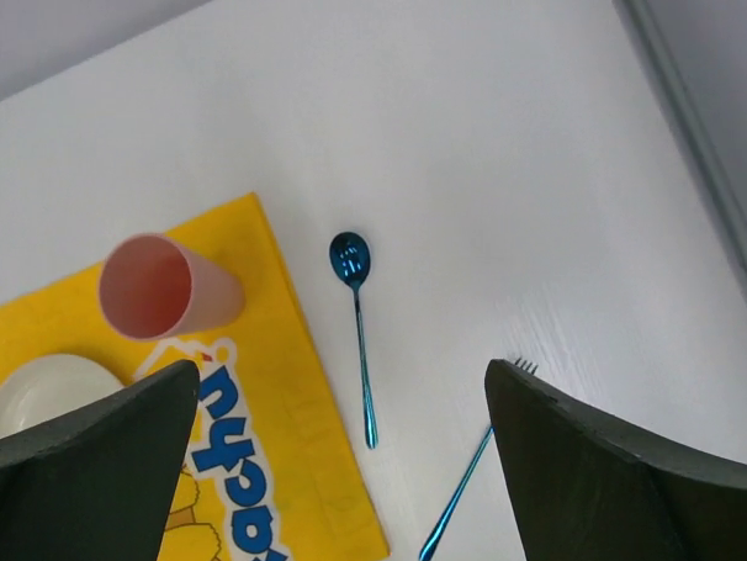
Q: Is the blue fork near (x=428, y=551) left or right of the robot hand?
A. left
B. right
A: B. right
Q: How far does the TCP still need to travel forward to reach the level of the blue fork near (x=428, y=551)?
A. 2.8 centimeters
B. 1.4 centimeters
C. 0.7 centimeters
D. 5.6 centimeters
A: A. 2.8 centimeters
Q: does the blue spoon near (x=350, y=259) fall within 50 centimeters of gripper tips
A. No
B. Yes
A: B. Yes
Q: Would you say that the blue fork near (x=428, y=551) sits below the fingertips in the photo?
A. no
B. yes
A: B. yes
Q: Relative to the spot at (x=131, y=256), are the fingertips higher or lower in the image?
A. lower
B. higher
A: A. lower
